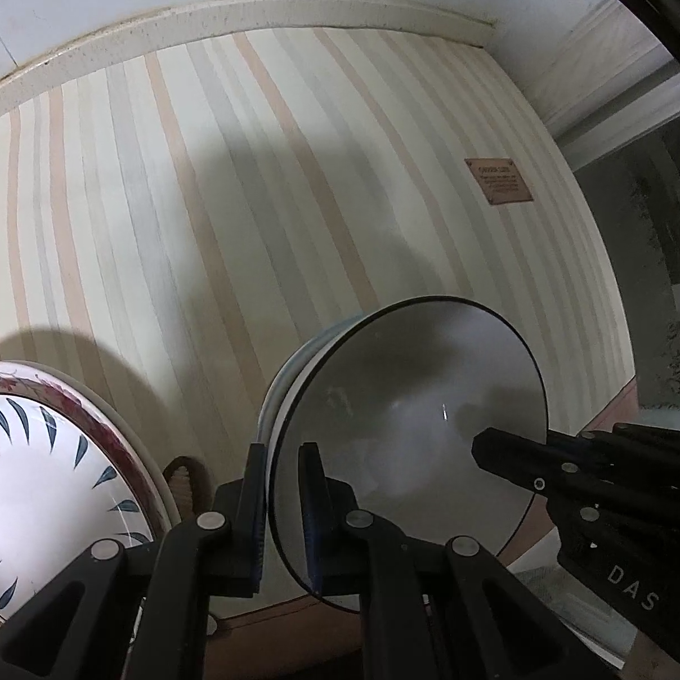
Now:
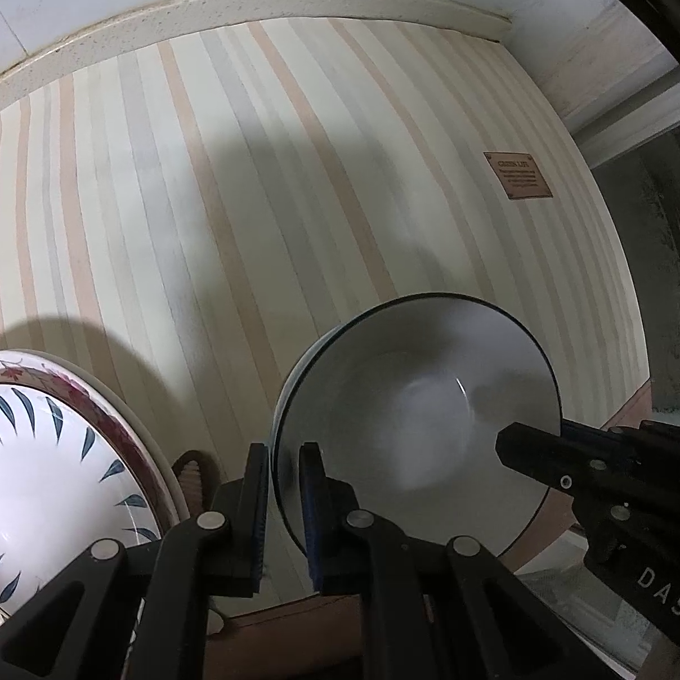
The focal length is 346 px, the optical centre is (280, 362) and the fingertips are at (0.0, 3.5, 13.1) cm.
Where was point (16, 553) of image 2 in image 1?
[13, 560]
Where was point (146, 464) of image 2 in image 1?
[138, 470]
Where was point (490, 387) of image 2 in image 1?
[479, 388]
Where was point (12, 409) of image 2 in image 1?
[6, 419]
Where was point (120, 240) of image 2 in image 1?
[108, 251]
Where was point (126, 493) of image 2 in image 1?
[119, 498]
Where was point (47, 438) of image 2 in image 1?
[41, 446]
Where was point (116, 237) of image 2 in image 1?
[105, 249]
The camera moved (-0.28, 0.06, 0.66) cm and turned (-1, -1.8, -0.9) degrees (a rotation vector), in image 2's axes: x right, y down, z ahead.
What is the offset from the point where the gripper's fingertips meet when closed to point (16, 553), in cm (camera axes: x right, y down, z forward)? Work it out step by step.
Same point in image 1: (13, 560)
Lens distortion: too large to triangulate
Depth by eye ≈ 15.7 cm
Right of the camera ≈ -18.1 cm
Down from the camera ≈ 13.2 cm
Offset = (right, down, depth) - fingertips = (-18.1, 13.2, 15.7) - (0.0, 3.5, 13.1) = (-18.1, 9.7, 2.6) cm
Is that point where the fingertips would close? no
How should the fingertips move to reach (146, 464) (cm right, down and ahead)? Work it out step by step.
Same point in image 1: (138, 470)
Lens distortion: too large to triangulate
Depth by eye ≈ 15.0 cm
Right of the camera ≈ -6.3 cm
Down from the camera ≈ 4.8 cm
Offset = (right, down, depth) - fingertips = (-6.3, 4.8, 15.0) - (0.0, 3.5, 13.1) = (-6.3, 1.3, 1.9) cm
Is that point where the fingertips would close? no
